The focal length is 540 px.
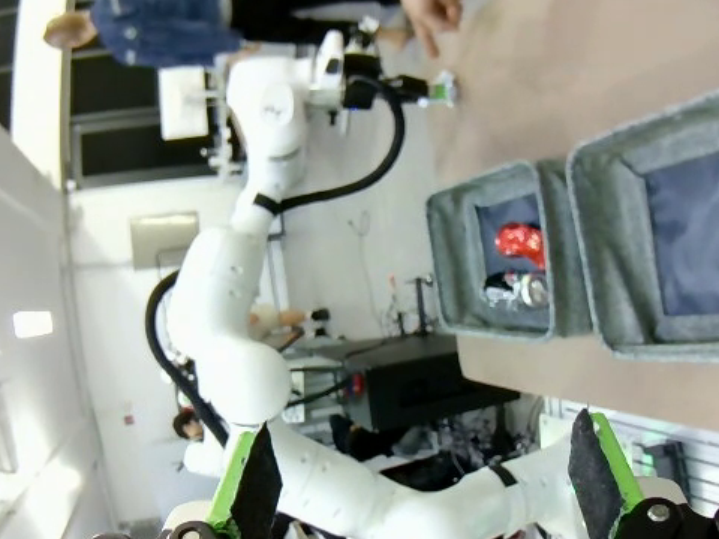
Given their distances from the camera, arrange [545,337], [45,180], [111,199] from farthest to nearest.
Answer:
[111,199] > [45,180] > [545,337]

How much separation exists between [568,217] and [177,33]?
2.046 meters

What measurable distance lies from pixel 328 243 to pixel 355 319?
83.6 cm

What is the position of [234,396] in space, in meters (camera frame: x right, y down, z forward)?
(-0.163, 0.162, 0.688)

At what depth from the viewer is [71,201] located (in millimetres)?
5503

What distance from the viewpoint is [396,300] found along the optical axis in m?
3.535

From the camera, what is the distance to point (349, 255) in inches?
170.44

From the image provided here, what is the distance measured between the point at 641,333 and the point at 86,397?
233.33 inches

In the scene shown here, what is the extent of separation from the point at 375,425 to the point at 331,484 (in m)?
1.155

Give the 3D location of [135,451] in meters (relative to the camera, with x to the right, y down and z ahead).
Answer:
(-2.526, 2.002, 5.596)

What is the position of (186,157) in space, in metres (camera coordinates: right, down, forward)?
(-1.994, -1.287, 6.065)

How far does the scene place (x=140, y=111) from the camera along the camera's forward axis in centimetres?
579.2

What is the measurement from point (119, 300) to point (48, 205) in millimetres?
1300

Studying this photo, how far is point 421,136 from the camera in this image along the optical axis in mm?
2941

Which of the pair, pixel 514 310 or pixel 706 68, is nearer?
pixel 706 68

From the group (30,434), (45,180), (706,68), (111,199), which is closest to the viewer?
(706,68)

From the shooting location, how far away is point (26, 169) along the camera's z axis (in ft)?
14.256

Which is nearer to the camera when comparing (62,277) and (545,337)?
(545,337)

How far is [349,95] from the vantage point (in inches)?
33.09

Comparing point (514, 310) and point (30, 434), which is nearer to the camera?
point (514, 310)

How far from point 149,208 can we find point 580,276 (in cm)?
589.0

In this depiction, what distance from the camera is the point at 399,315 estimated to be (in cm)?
349.2

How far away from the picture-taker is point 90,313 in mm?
5543
